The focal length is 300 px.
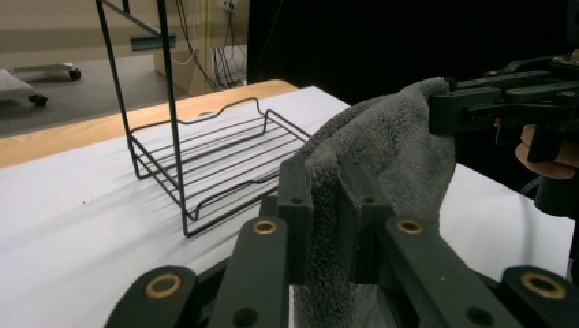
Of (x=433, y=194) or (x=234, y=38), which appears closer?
(x=433, y=194)

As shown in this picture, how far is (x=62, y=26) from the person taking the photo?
113.8cm

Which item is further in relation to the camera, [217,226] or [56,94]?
[56,94]

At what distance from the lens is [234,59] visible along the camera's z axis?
1799 mm

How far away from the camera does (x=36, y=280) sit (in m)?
0.24

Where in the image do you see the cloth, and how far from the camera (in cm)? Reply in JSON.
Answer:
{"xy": [381, 157], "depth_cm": 12.8}

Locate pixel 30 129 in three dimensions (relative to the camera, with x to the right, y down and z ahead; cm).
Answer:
(-117.8, -15.9, 133.5)

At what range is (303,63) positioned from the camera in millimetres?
1589

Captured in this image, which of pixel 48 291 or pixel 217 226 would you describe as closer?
pixel 48 291

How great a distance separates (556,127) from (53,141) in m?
0.52

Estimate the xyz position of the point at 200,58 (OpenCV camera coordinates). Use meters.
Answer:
(-0.495, -0.584, 1.625)

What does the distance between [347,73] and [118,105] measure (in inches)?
48.49

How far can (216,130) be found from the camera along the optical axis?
1.490 feet

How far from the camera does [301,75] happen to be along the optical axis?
1.62m

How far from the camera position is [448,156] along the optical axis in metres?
0.18

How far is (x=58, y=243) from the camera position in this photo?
26.5 cm

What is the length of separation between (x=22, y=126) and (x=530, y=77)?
1.79m

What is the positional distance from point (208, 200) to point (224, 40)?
1.55m
